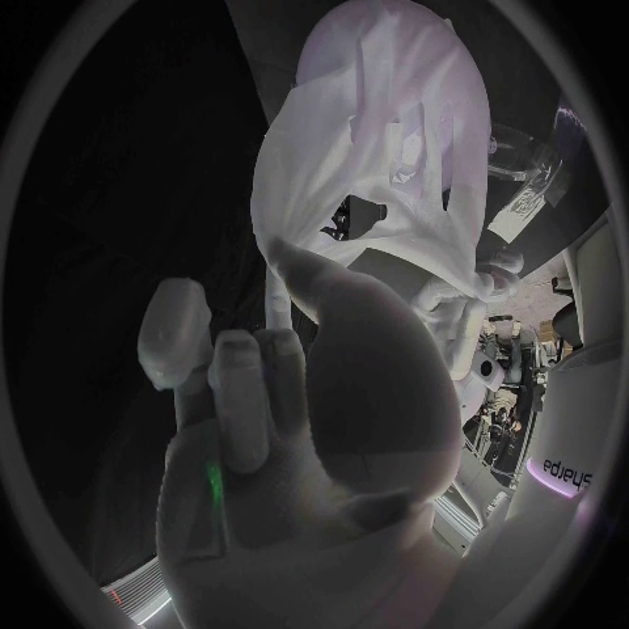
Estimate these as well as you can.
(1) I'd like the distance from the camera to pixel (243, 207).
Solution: Looks like 653mm.
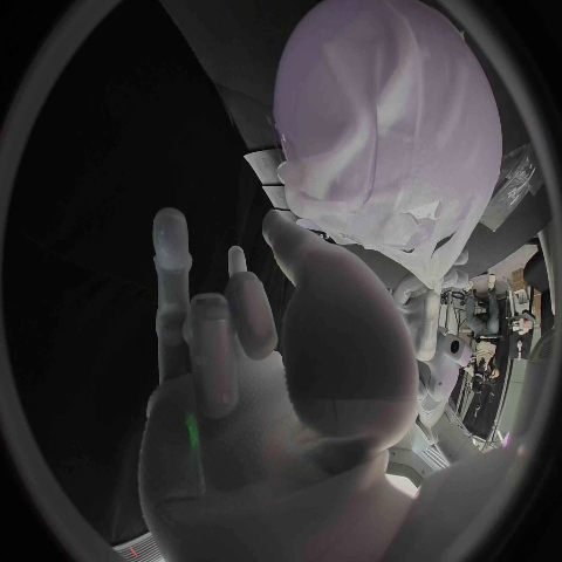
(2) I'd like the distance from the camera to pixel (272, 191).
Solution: Looks like 339mm.
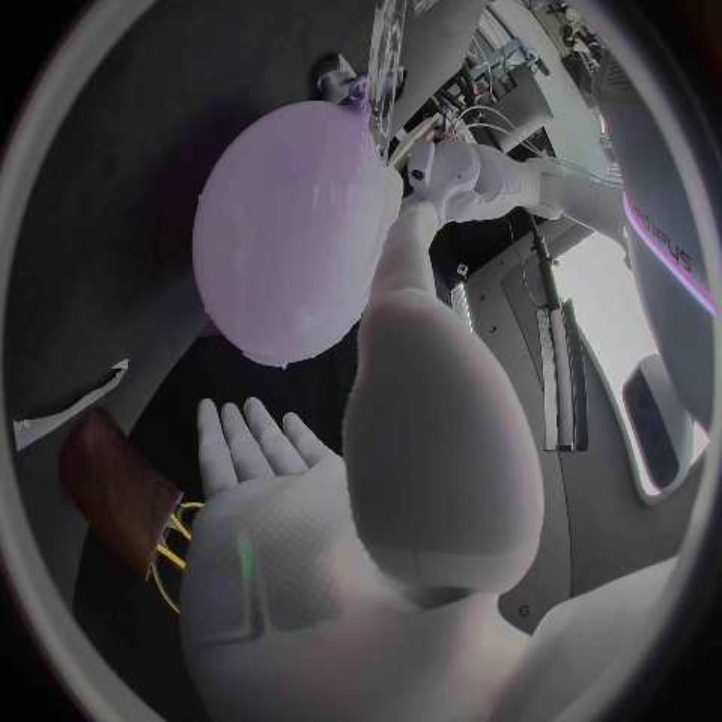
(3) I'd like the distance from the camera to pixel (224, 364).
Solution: Looks like 555mm.
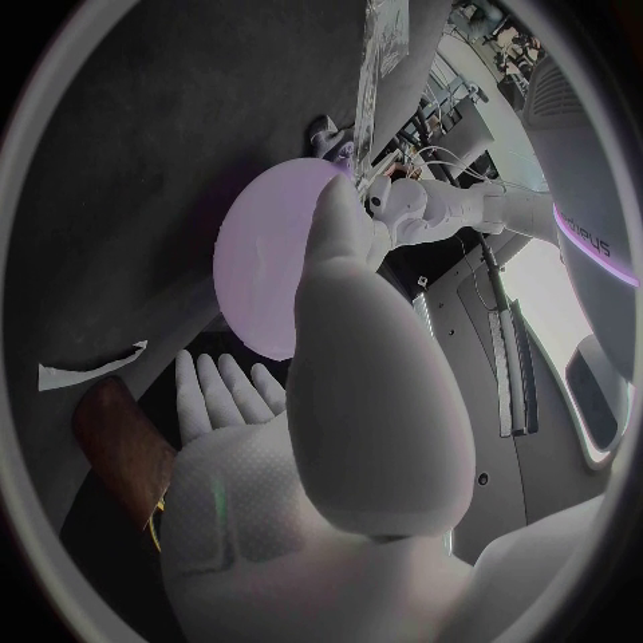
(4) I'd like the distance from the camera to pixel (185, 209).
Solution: Looks like 110mm.
